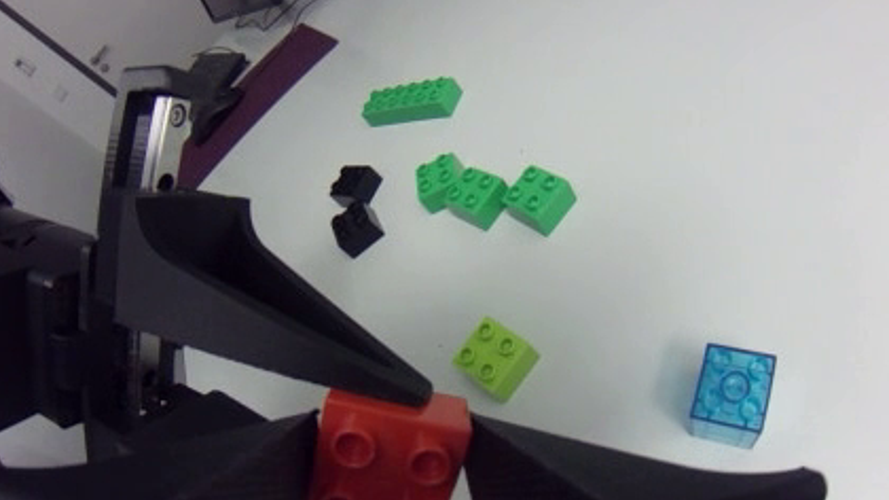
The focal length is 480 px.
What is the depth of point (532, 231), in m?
0.283
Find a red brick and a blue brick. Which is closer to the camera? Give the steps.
Red brick: pixel (390, 462), depth: about 9.8 cm
Blue brick: pixel (733, 395), depth: about 14.6 cm
Depths: 9.8 < 14.6
Closer: red brick
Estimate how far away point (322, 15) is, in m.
0.743
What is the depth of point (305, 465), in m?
0.096
